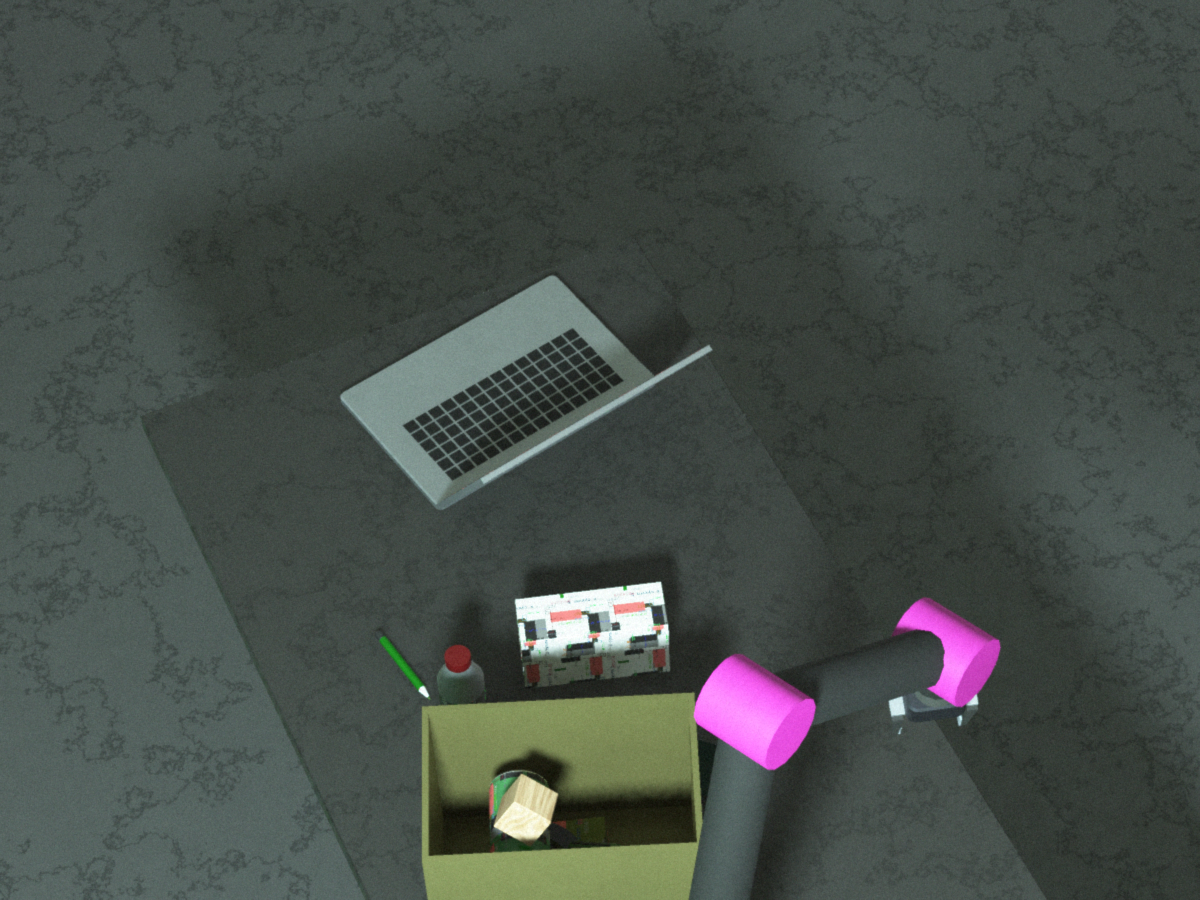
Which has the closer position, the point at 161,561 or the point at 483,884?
the point at 483,884

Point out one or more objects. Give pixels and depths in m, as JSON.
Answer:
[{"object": "laptop", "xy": [499, 391], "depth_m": 4.237}, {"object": "box", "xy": [593, 635], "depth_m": 3.897}]

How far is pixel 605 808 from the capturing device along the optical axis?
3849mm

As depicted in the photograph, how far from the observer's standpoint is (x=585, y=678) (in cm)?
396.3

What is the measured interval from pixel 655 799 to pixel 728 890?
1.898 feet

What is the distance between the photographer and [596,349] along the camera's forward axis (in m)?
4.276

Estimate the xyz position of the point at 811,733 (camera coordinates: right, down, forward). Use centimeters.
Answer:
(24.7, 33.1, 390.9)

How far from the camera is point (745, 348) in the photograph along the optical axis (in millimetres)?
5267

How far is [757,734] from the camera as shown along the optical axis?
3098mm

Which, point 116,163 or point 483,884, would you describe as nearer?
point 483,884

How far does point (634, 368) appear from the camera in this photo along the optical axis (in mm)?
4253

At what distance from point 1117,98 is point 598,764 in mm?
2205

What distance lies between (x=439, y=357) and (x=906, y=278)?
1282mm

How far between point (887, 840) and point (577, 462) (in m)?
0.665

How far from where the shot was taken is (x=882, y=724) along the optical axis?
391.3cm

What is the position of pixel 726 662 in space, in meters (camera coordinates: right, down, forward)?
(0.118, 0.199, 3.131)

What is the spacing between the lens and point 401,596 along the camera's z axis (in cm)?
405.8
